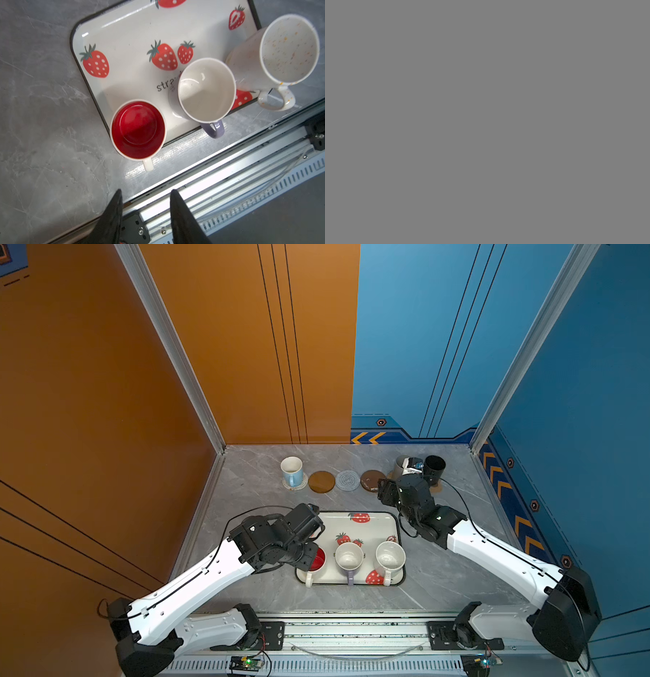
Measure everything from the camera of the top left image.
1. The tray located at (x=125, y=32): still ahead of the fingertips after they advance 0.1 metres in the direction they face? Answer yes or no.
Yes.
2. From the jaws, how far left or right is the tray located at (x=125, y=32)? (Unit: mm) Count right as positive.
-38
